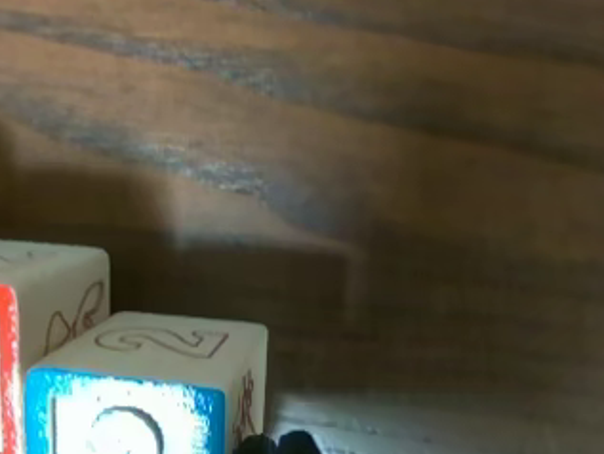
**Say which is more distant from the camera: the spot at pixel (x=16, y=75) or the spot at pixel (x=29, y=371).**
the spot at pixel (x=16, y=75)

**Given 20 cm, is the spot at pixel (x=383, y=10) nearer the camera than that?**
yes

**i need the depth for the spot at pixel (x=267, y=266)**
around 10.8 cm

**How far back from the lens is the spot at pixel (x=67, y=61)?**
around 10.9 cm

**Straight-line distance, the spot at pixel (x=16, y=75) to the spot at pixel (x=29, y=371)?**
around 5.6 cm

